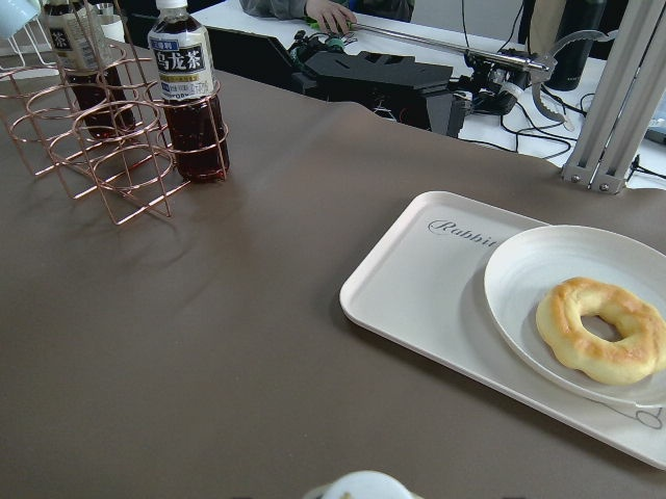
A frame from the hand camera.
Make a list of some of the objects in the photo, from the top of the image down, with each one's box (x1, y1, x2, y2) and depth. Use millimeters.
dark beverage bottle: [148, 0, 229, 182]; 496 mm
dark beverage bottle: [44, 0, 135, 138]; 578 mm
dark beverage bottle: [546, 0, 607, 90]; 921 mm
white rectangular tray: [340, 192, 666, 470]; 470 mm
white plate: [484, 226, 666, 408]; 484 mm
ring-shaped bread: [536, 277, 666, 385]; 374 mm

